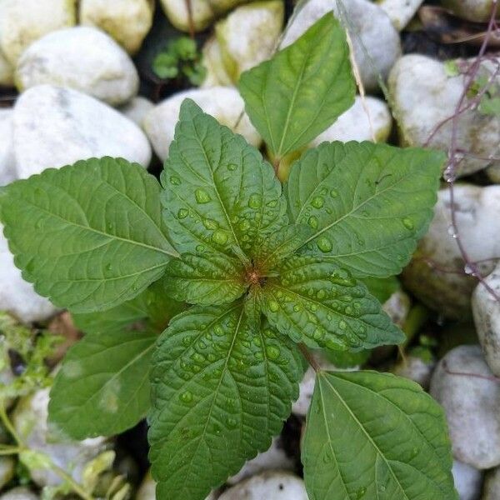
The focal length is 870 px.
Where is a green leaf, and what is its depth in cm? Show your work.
Pixel: (216, 397)
Edges: (174, 497), (241, 303)
Apparent span = sqrt((241 - 174)^2 + (497 - 303)^2) = 205 px
True span: about 5.2 cm
Distance from the camera = focal length * true span / apparent span = 870 * 5.2 / 205 = 22.1 cm
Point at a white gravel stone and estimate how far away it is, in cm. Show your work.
Pixel: (72, 130)
Edges: (15, 125), (147, 140)
Apparent span = sqrt((147 - 15)^2 + (140 - 125)^2) = 133 px
True span: about 4.6 cm
Distance from the camera = focal length * true span / apparent span = 870 * 4.6 / 133 = 30.1 cm
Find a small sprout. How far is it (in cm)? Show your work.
Pixel: (180, 62)
Edges: (155, 57), (204, 67)
Apparent span = sqrt((204 - 155)^2 + (67 - 57)^2) = 50 px
True span: about 2.0 cm
Distance from the camera = focal length * true span / apparent span = 870 * 2.0 / 50 = 34.8 cm
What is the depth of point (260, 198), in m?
0.225
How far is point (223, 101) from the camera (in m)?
0.322
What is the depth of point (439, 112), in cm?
30.5
